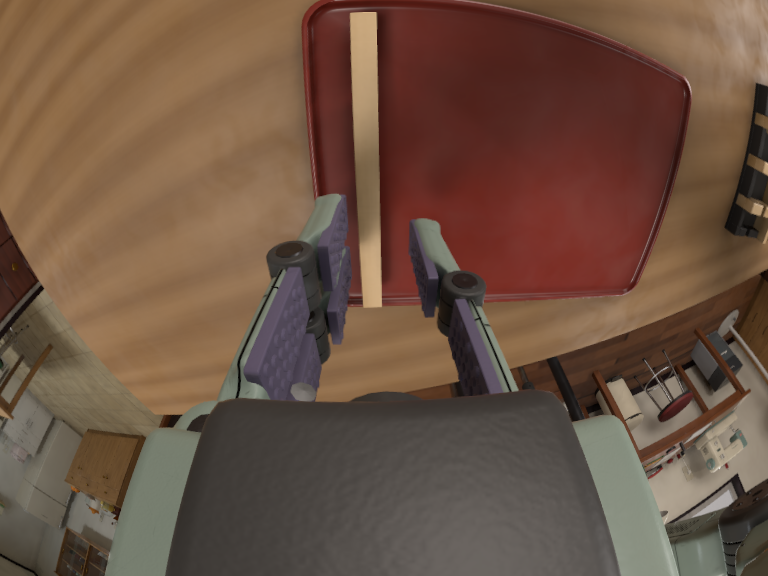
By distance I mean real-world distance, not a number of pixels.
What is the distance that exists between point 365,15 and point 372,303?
0.165 meters

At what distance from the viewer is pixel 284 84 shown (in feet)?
0.473

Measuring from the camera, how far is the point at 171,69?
0.418 feet

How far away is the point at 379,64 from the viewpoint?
138 millimetres

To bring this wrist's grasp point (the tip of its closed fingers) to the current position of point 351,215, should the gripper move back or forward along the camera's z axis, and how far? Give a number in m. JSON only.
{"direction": "forward", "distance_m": 0.059}

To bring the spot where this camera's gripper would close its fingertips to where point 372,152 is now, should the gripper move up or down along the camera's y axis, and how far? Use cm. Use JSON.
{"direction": "up", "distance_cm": 5.4}

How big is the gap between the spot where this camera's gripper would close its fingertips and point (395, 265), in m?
0.082

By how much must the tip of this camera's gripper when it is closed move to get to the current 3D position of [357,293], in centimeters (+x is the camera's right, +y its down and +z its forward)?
(-1.7, 1.7, 9.5)

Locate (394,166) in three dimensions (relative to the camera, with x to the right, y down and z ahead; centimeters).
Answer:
(0.6, -7.0, 17.3)

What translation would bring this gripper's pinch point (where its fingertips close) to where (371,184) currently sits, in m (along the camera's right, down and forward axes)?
(-0.005, -0.040, 0.024)

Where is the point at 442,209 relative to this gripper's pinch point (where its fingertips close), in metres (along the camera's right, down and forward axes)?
(0.038, -0.036, 0.058)

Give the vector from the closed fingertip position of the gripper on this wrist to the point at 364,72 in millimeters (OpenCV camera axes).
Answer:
(-7, -86, -10)

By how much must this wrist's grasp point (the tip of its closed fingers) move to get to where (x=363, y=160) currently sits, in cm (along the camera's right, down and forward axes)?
(-0.8, -5.0, 1.6)

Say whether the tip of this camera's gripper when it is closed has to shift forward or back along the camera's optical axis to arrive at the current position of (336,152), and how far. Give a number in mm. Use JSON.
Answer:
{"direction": "forward", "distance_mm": 35}

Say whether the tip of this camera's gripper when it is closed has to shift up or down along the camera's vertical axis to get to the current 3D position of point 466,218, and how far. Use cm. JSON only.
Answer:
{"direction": "up", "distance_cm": 3.1}

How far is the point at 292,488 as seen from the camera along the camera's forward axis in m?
0.017

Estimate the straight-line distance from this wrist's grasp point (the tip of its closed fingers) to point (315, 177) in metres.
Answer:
0.073

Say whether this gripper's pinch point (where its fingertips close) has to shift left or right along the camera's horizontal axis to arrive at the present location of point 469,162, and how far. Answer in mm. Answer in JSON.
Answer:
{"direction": "right", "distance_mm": 53}
